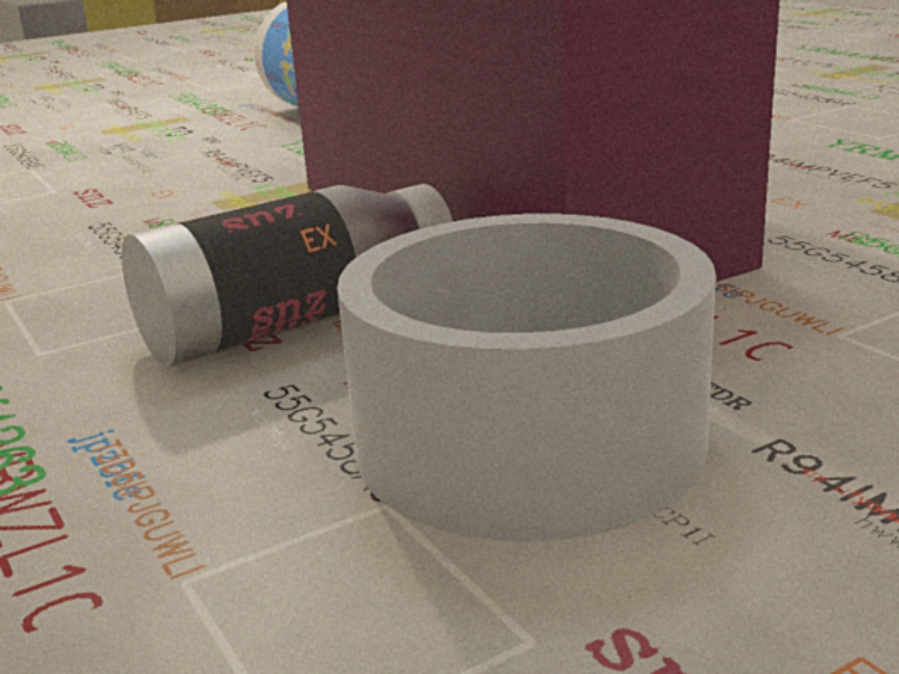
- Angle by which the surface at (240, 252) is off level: 50°
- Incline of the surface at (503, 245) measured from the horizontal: 90°
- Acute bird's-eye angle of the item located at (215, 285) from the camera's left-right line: 35°
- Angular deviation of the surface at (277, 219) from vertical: 63°
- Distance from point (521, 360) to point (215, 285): 13.3 centimeters
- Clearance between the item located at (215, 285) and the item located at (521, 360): 4.9 centimeters
